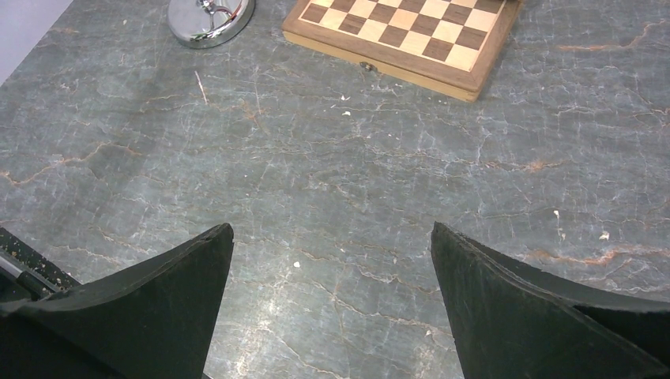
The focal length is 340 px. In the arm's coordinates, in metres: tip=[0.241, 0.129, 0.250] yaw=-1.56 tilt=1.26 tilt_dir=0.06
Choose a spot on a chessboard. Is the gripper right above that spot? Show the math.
Chessboard: pixel (427, 41)
Where the gripper would land: (373, 286)
Error right in the image: about 0.085 m
Error up in the image: about 0.296 m
Image right, in the arm's axes = (cos(yaw), sin(yaw)) = (cos(-1.56), sin(-1.56)) = (0.011, -1.000)
Image up, in the arm's axes = (-sin(yaw), cos(yaw)) = (1.000, 0.011)
Move = error right * image right + error up * image up = 0.085 * (0.011, -1.000) + 0.296 * (1.000, 0.011) = (0.297, -0.082) m
Goal = tip + move = (0.241, 0.129) + (0.297, -0.082) = (0.538, 0.047) m
Distance to move = sqrt(0.297^2 + (-0.082)^2) = 0.308 m
Lined up (within 0.02 m)? 0.308 >= 0.02, so no
